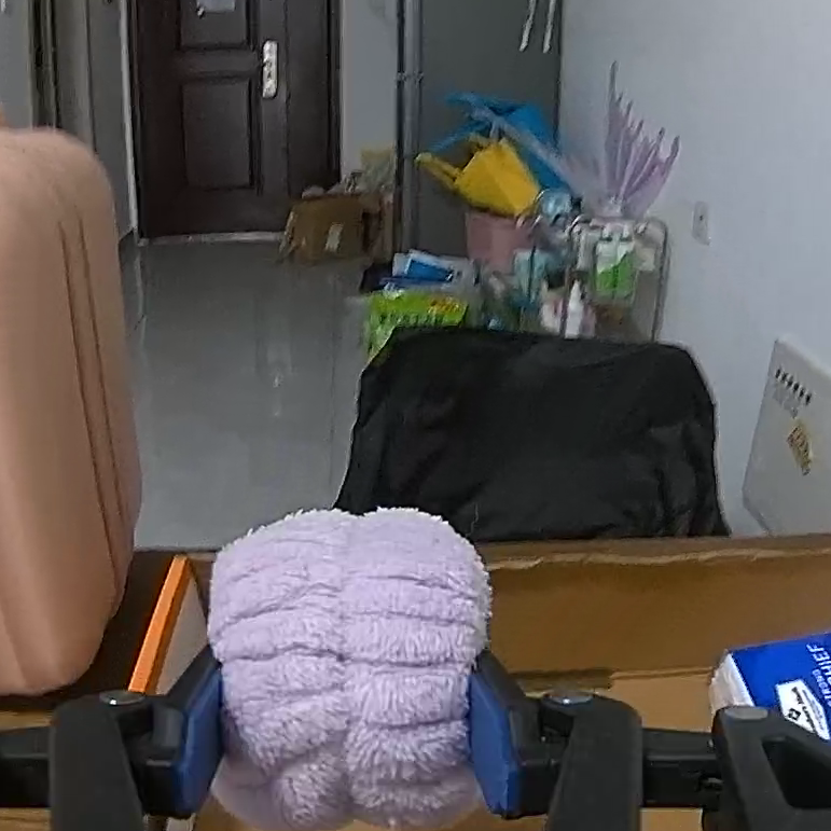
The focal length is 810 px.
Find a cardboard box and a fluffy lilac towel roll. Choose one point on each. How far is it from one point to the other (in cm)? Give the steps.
Cardboard box: at (637, 621), depth ~ 33.7 cm
Fluffy lilac towel roll: at (344, 626), depth ~ 13.6 cm
Offset across the image ~ 13.5 cm
Depth offset = 33.7 - 13.6 = 20.1 cm
Total distance = sqrt(offset across the image**2 + depth offset**2) = sqrt(13.5**2 + 20.1**2) = 24.2 cm
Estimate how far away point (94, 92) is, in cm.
344.5
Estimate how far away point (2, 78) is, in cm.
248.6
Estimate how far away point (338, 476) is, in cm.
218.2
